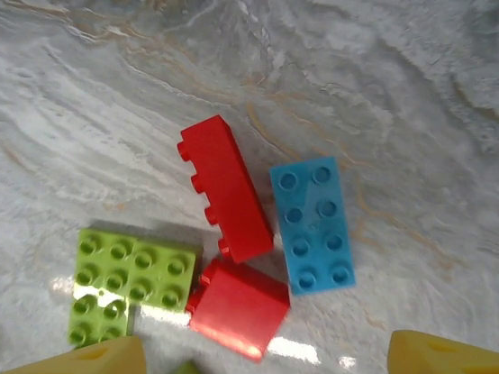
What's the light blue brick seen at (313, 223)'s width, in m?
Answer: 0.03
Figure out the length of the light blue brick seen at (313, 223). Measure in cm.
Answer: 6
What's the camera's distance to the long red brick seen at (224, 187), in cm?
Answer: 16
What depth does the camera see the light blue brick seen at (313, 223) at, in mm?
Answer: 167
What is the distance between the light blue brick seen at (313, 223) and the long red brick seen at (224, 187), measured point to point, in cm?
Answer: 5
